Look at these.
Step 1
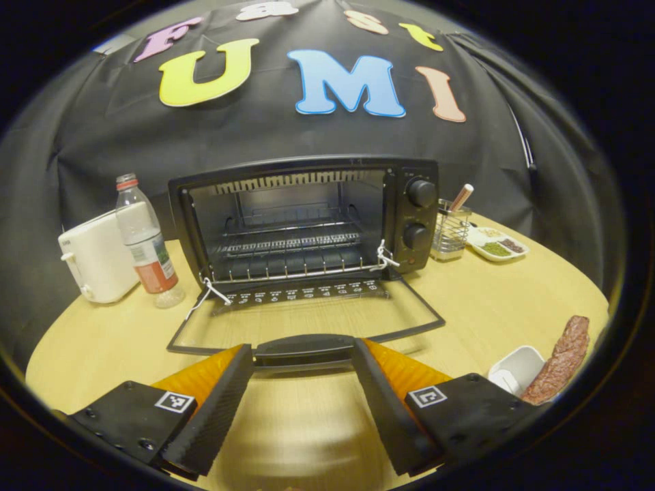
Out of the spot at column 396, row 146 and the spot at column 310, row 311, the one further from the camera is the spot at column 396, row 146.
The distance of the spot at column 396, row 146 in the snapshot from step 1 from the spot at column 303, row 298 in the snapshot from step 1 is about 590 mm.
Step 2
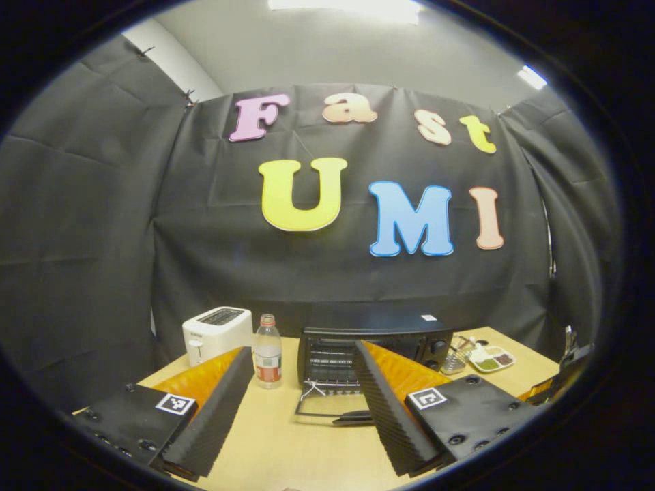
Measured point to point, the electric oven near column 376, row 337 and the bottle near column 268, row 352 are 242 mm apart.
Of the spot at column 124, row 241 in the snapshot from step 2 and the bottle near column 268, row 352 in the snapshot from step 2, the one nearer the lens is the bottle near column 268, row 352 in the snapshot from step 2.
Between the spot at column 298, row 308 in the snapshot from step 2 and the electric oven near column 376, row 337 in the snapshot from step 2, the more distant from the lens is the spot at column 298, row 308 in the snapshot from step 2.
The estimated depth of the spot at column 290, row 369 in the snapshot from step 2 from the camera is 547 mm.
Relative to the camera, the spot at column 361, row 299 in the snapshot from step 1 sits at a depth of 295 mm.
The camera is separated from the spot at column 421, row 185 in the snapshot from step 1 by 241 mm.
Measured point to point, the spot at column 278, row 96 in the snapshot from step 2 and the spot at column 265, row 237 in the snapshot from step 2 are 858 mm apart.
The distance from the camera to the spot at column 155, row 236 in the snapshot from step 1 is 244 mm.
